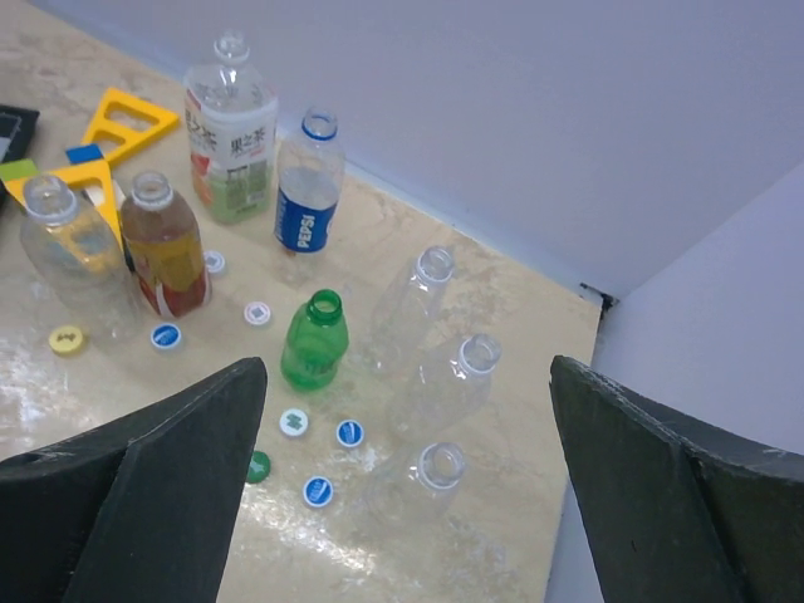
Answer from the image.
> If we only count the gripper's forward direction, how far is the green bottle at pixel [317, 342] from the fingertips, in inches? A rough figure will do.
7
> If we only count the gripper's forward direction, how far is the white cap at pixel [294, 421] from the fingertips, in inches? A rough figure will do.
6
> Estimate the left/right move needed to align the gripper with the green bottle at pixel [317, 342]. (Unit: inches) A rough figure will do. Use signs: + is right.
-3
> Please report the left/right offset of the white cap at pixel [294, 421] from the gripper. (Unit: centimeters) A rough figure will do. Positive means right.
-12
